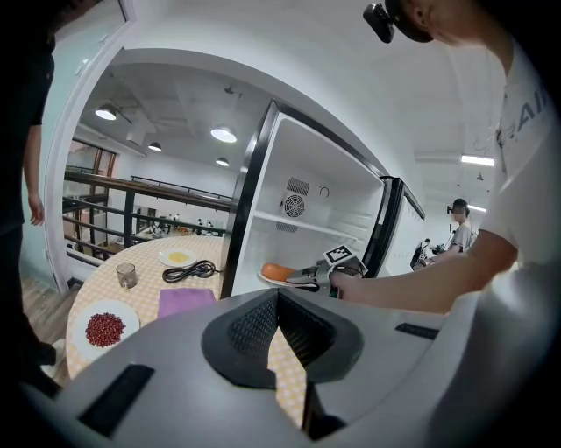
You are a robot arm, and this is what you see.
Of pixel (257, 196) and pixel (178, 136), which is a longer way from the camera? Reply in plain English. Checking pixel (257, 196) against pixel (178, 136), the farther from the camera turns out to be pixel (178, 136).
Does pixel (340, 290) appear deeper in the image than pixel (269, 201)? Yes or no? no
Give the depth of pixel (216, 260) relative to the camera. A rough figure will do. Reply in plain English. The estimated depth of pixel (216, 260) from the camera is 19 inches.
